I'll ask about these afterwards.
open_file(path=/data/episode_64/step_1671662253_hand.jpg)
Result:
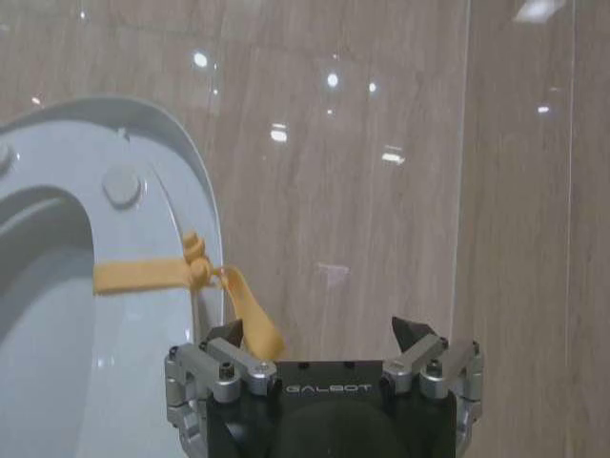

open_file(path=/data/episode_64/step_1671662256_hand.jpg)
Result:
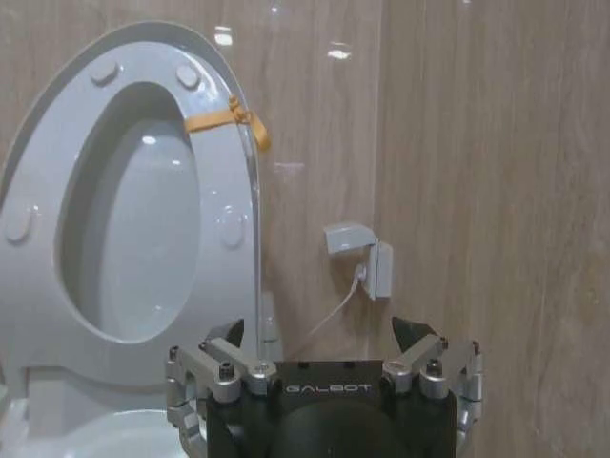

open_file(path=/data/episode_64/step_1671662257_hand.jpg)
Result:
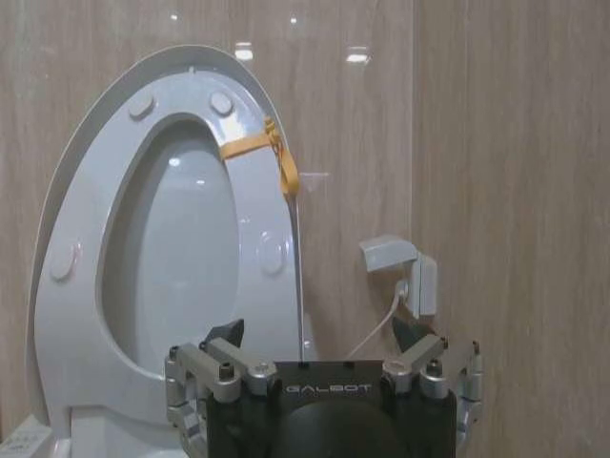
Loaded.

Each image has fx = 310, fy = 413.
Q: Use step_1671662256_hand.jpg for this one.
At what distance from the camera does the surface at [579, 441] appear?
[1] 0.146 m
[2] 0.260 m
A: 2
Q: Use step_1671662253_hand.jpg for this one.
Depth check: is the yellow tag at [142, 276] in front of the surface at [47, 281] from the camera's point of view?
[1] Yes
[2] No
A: 1
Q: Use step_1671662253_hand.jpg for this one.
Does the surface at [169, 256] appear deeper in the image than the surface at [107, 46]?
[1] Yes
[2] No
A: 2
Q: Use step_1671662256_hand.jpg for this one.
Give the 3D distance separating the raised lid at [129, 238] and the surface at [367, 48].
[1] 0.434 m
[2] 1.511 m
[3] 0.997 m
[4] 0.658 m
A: 4
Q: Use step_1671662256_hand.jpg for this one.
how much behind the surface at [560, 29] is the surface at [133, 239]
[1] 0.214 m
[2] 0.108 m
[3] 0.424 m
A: 1
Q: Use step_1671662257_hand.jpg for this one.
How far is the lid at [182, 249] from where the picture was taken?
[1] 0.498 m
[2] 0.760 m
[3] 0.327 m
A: 1
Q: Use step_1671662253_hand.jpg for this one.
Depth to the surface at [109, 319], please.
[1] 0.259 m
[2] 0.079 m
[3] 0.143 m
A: 1
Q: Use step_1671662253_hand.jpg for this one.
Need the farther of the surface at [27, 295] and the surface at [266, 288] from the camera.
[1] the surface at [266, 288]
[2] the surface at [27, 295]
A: 1
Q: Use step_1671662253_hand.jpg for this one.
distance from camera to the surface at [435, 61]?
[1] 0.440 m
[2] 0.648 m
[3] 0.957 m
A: 2
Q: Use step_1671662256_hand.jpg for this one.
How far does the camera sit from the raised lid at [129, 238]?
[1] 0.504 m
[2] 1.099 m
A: 1
